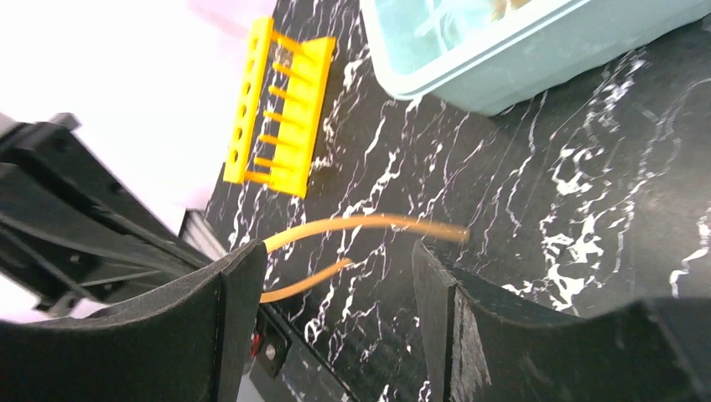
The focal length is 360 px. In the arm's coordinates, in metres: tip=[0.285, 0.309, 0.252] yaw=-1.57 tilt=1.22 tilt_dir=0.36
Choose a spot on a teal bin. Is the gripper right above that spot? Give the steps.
Teal bin: at (477, 52)
Going straight down, the gripper lands at: (529, 262)
Offset right in the picture: about 0.029 m (measured in the arm's xy plane; from this camera angle, the point appears left of the landing spot)
Offset up in the picture: about 0.122 m
Picture right, in the arm's axes = (cos(yaw), sin(yaw)) = (cos(-1.57), sin(-1.57)) = (0.001, -1.000)
Picture up, in the arm's axes = (-sin(yaw), cos(yaw)) = (1.000, 0.001)
Move = offset right * picture right + offset up * picture up = 0.029 * (0.001, -1.000) + 0.122 * (1.000, 0.001) = (0.122, -0.029) m
Target = tip + move = (0.285, 0.309) + (0.122, -0.029) = (0.407, 0.280) m
Distance to move = sqrt(0.122^2 + (-0.029)^2) = 0.125 m
Lined up (within 0.02 m)? 0.125 >= 0.02, so no
